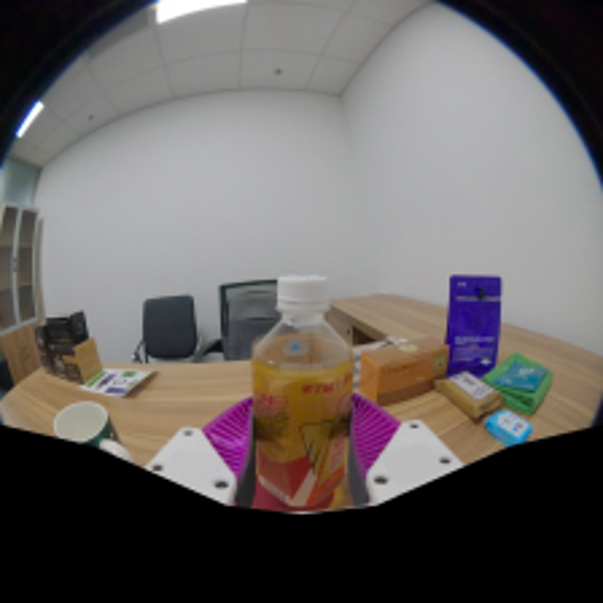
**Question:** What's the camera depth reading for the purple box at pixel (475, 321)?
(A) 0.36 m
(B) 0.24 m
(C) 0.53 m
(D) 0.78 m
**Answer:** (A)

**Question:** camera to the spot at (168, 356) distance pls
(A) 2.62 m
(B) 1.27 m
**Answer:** (B)

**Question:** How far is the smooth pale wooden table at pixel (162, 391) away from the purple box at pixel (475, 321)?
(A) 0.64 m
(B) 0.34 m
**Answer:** (A)

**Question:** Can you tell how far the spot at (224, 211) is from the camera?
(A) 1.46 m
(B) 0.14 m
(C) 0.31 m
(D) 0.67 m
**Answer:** (A)

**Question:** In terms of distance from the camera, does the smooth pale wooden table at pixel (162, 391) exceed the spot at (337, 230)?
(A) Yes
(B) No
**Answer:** (B)

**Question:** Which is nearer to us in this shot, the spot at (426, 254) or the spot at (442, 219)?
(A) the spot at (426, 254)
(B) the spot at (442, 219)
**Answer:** (B)

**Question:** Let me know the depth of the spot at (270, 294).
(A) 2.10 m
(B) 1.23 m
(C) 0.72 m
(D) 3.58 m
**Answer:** (B)

